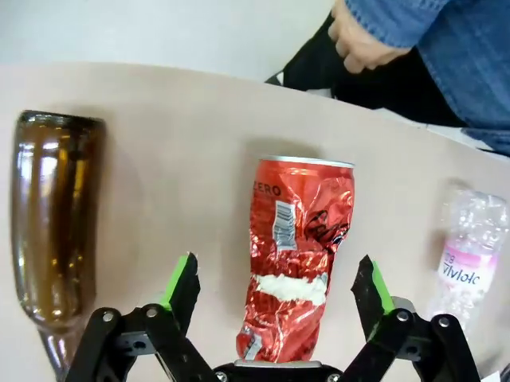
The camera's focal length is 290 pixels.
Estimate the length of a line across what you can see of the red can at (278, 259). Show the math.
Real size ≈ 4.4 cm
Edges: (250, 256), (332, 265)
Size in the image = √((332 - 250)² + (265 - 256)²) = 82 px
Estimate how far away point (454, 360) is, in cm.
6.5
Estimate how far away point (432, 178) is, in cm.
20.1
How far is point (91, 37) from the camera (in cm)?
75.0
